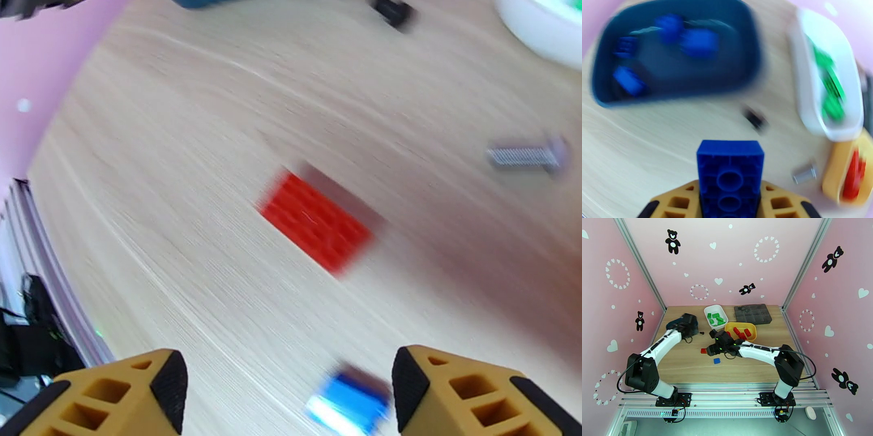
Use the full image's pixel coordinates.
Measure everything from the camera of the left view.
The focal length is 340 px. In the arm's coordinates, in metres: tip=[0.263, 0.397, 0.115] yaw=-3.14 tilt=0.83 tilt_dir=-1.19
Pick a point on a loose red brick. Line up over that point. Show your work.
Loose red brick: pixel (317, 222)
Spot straight below the gripper: (358, 327)
Offset right in the image ~ -0.018 m
Offset up in the image ~ 0.061 m
Image right, in the arm's axes = (cos(yaw), sin(yaw)) = (cos(-3.14), sin(-3.14)) = (-1.000, -0.002)
Image up, in the arm's axes = (-sin(yaw), cos(yaw)) = (0.002, -1.000)
Move = offset right * image right + offset up * image up = -0.018 * (-1.000, -0.002) + 0.061 * (0.002, -1.000) = (0.018, -0.061) m
Goal = tip + move = (0.263, 0.397) + (0.018, -0.061) = (0.281, 0.336) m
Distance to move = sqrt(0.018**2 + (-0.061)**2) = 0.064 m
Lined up before moving (within 0.02 m)? 0.064 >= 0.02, so no
